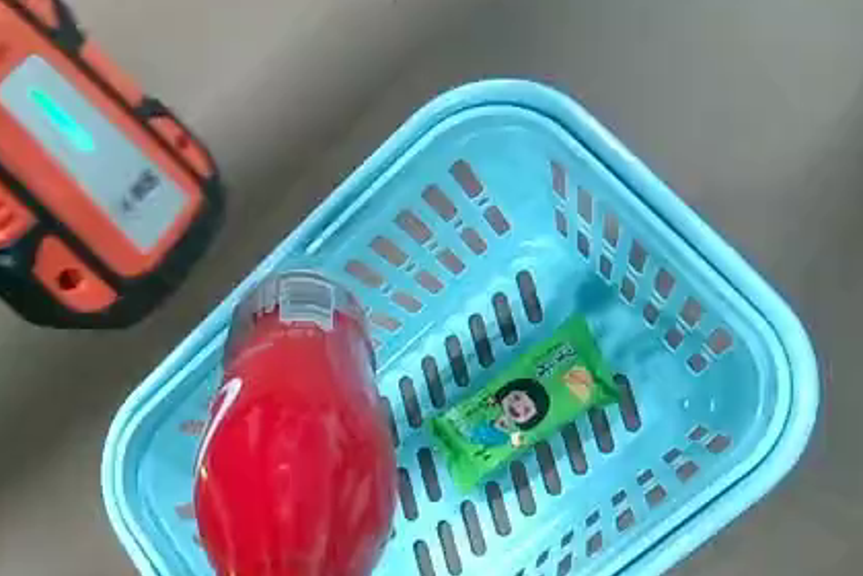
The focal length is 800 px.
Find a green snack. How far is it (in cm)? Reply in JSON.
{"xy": [559, 379], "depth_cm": 49.8}
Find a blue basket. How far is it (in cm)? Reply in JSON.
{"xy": [500, 217], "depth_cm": 49.2}
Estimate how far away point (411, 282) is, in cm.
49.6
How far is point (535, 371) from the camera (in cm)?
50.3
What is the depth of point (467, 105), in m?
0.381
